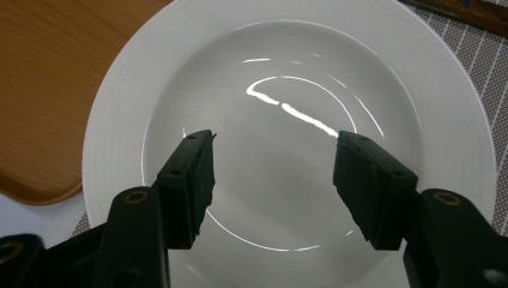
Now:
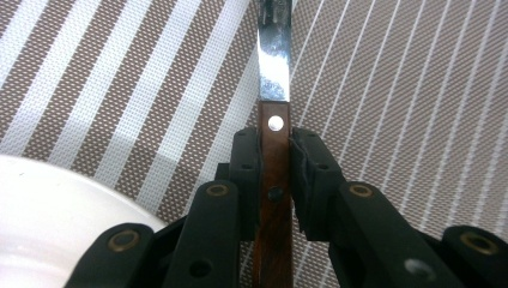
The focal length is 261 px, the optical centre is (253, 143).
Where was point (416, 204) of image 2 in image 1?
out of view
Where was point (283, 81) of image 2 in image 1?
out of view
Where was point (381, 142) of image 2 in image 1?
out of view
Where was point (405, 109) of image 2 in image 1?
out of view
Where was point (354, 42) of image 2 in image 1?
out of view
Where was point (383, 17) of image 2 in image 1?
out of view
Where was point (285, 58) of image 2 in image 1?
out of view
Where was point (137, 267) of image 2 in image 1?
on the gripper
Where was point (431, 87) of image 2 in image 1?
out of view
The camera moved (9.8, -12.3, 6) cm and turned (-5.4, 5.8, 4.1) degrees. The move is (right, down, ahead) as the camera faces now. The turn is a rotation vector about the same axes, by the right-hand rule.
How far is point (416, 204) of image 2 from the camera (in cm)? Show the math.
In image 1: out of view, so can't triangulate
Depth ≈ 13.0 cm
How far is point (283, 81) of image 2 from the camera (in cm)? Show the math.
In image 1: out of view, so can't triangulate
Depth ≈ 9.5 cm
